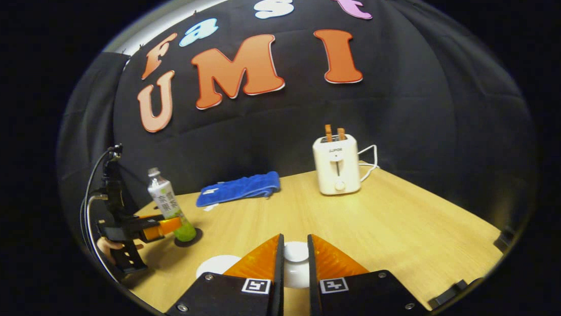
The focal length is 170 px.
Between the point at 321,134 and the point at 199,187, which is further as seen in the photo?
the point at 199,187

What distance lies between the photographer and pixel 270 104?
61.4 centimetres

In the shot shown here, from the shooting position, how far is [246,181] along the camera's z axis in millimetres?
656

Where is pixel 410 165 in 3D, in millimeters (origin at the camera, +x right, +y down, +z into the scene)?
(573, 29, 550)

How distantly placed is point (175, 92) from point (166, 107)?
9.1 centimetres

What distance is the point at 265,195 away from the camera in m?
0.54

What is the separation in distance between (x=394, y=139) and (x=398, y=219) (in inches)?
19.89

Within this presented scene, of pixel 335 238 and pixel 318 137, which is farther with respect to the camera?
pixel 318 137

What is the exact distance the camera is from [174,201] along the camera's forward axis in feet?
0.98

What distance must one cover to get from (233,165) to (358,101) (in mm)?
630

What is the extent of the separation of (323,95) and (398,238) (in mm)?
602

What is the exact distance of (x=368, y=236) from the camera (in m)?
0.23

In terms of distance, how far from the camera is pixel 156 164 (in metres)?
0.70

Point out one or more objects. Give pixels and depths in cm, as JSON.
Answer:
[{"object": "bottle", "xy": [163, 204], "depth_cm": 27.1}, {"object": "cream toaster", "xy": [337, 165], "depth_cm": 41.3}, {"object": "white teacup lid", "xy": [296, 254], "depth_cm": 11.0}, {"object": "folded blue towel", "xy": [238, 188], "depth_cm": 60.6}, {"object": "wooden table", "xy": [398, 221], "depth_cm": 23.3}]

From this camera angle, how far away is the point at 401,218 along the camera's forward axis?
0.24m

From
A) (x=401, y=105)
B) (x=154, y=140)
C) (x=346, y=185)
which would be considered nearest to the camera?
(x=346, y=185)

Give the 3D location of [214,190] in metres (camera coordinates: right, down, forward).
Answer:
(-0.275, 0.147, 0.622)

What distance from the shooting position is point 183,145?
2.174 ft
